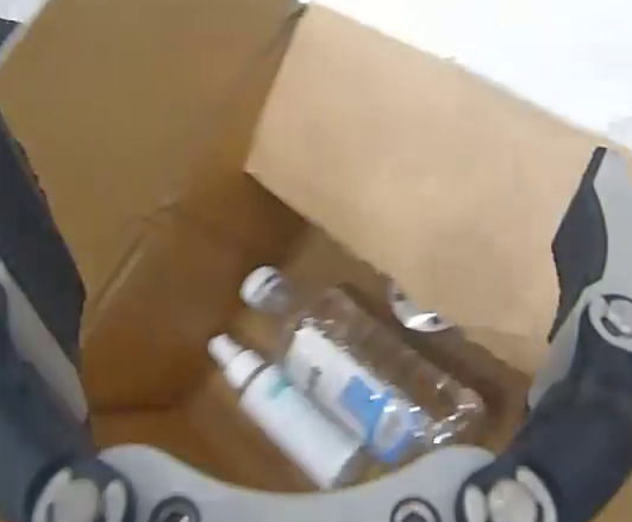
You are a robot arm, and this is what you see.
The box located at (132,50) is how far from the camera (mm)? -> Around 281 mm.
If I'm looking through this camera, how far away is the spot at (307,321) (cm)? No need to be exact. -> Around 40 cm.
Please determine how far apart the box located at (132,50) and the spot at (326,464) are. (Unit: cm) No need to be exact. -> Around 27 cm.
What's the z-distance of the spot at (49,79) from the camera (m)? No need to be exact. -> Around 0.26 m.
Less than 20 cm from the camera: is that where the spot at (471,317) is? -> No.
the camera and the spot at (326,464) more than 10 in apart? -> Yes.
